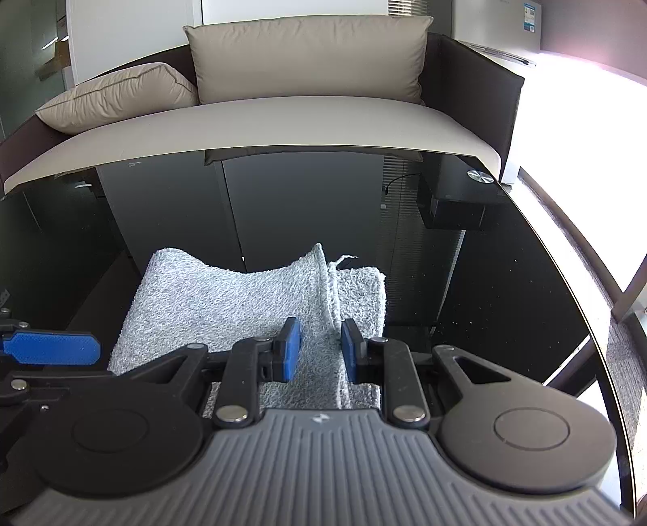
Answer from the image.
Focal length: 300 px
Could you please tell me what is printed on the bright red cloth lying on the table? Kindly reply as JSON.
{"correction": "The cloth on the table is grey, not bright red.", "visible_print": null}
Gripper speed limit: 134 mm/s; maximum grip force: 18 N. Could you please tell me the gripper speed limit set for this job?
The gripper speed limit is 134 mm/s.
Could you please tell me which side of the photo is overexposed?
The right side is overexposed, with bright light washing out the floor there.
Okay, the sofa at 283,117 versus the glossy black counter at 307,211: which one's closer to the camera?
glossy black counter
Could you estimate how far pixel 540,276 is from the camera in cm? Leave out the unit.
21.2
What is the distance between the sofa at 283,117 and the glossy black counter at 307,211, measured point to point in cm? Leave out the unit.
53.8
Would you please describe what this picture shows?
A dark gripper with blue-tipped fingers is positioned at a grey cloth on a glossy black table, with a beige-cushioned sofa behind it.
